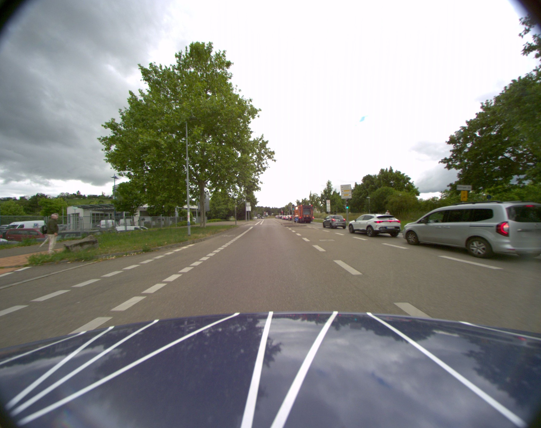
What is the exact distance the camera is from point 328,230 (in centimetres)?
2008

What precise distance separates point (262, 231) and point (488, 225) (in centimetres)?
1496

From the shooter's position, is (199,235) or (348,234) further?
(348,234)

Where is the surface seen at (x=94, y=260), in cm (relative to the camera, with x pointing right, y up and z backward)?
(-664, -175, -720)

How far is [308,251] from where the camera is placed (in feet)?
28.5

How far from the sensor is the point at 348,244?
34.3 ft

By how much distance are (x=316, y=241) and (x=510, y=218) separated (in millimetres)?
7618

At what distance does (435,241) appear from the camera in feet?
24.9

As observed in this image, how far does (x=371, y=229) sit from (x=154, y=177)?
15385 mm

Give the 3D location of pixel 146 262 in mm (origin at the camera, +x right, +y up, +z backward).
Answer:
(-4716, -1850, -7227)

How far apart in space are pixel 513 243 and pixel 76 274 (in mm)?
13028

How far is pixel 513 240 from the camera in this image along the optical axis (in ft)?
17.9

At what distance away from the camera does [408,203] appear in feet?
88.3

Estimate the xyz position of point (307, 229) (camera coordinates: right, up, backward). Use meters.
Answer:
(4.08, -1.72, -21.04)

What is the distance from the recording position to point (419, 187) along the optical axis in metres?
34.3

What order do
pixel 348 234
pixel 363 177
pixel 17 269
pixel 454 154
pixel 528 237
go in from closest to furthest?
pixel 528 237
pixel 17 269
pixel 348 234
pixel 454 154
pixel 363 177

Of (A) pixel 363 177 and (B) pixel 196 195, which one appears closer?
(B) pixel 196 195

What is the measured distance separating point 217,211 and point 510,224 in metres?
60.0

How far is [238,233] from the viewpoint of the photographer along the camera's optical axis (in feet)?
59.0

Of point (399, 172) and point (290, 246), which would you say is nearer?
point (290, 246)

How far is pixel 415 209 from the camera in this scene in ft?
84.3

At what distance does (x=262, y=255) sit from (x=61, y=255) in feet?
25.7

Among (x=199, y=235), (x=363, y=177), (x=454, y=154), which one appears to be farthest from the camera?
(x=363, y=177)
